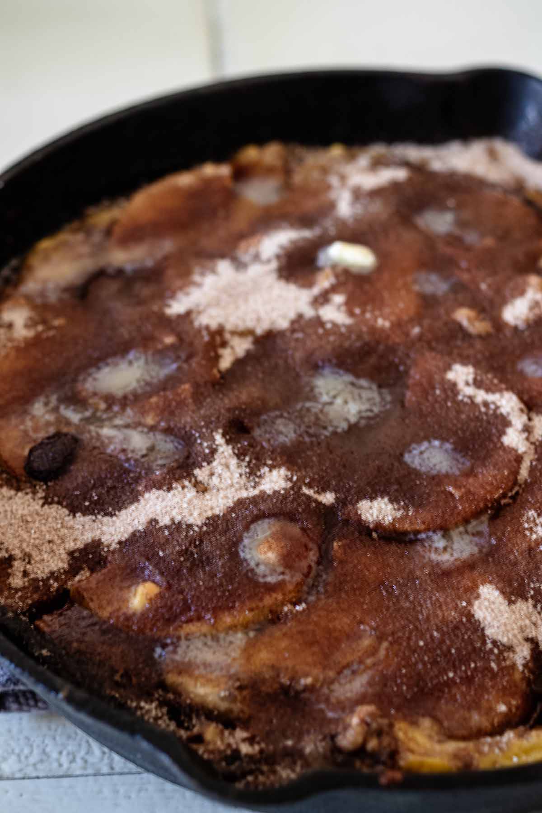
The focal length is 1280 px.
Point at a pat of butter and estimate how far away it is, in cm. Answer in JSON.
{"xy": [348, 257], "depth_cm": 46.8}
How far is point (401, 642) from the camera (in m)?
0.364
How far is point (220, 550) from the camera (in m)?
0.380
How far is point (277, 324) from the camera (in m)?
0.449
